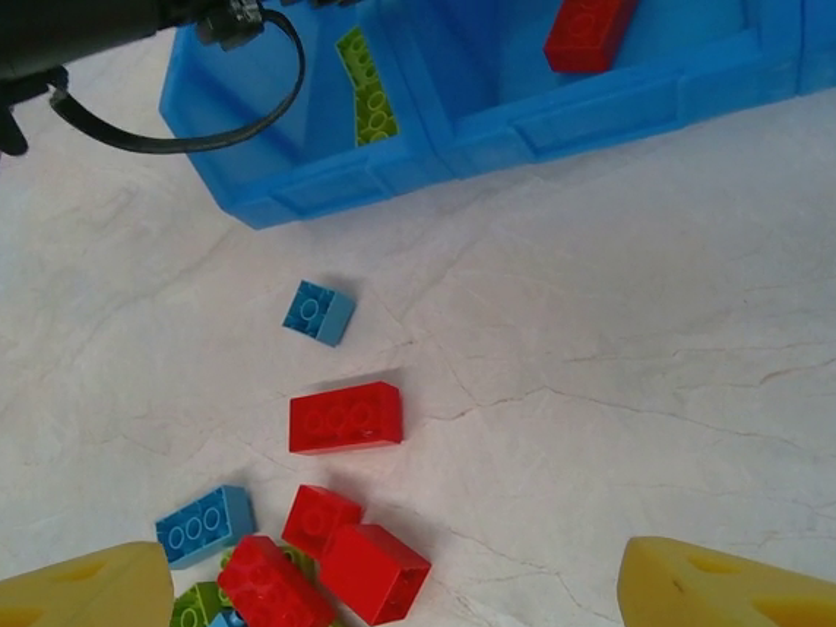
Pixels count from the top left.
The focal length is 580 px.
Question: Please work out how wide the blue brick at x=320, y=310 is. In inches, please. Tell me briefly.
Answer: 1.5 inches or so.

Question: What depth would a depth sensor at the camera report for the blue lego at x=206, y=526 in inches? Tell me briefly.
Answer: 13.5 inches.

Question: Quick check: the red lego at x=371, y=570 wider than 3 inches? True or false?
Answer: false

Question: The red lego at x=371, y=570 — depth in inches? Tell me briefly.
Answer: Looks like 10.6 inches.

